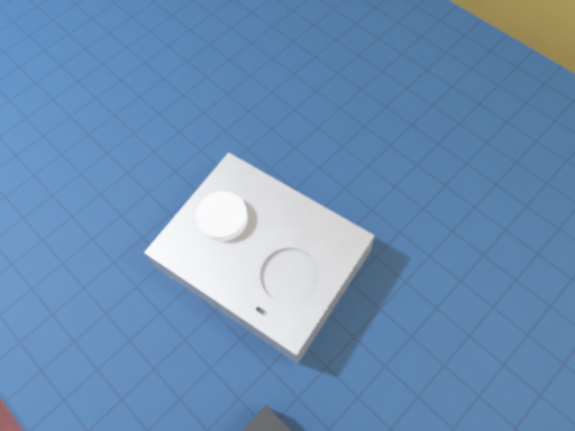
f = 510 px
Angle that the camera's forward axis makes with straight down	26°
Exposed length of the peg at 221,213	1.1 centimeters
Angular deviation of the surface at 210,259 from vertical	90°
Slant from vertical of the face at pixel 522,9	0°
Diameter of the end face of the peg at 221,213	4.6 centimeters
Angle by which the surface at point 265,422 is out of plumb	90°
